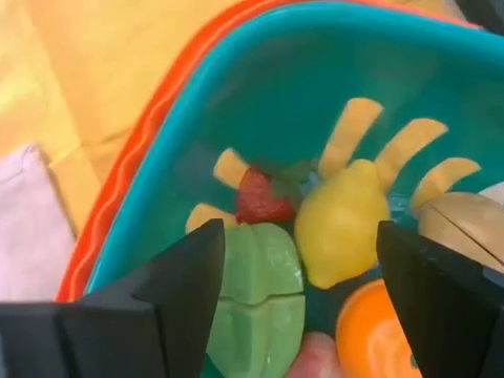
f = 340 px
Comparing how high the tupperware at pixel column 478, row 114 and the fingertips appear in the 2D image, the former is higher.
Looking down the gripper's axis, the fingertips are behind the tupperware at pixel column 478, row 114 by 26 mm.
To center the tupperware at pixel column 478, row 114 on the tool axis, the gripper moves 65 mm right and 37 mm up.
